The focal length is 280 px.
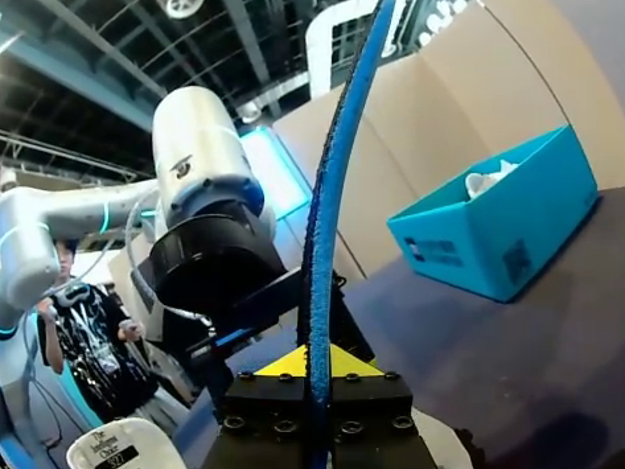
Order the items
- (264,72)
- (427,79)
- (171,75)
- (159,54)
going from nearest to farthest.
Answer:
(427,79) → (159,54) → (171,75) → (264,72)

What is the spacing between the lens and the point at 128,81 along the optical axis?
3406mm

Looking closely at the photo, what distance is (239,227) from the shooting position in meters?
0.165

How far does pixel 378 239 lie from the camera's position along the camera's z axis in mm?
1980

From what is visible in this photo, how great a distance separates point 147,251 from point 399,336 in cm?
258.7

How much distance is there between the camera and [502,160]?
18.85 inches

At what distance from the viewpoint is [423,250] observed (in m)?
0.489

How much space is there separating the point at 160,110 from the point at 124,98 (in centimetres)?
489.3

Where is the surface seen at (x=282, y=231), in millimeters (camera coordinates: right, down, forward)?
(-204, -18, 1863)

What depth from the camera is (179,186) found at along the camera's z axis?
205 mm

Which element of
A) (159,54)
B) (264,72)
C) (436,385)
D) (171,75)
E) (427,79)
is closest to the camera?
(436,385)

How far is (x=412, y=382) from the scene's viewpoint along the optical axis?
269mm

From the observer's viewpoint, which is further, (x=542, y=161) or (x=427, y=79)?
(x=427, y=79)

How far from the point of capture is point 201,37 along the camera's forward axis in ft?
11.502

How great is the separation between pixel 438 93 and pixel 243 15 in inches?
134.54

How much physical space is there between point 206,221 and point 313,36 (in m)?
4.850

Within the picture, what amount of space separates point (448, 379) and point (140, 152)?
652.3cm

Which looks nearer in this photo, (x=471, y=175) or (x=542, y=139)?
(x=542, y=139)

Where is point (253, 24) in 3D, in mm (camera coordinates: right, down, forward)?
(-1018, -3529, 3617)

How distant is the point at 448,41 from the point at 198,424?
8.495ft

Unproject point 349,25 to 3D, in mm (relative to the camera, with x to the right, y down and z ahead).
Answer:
(708, -4239, 4443)

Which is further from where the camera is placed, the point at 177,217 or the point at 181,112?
the point at 181,112

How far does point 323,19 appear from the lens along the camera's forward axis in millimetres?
3375
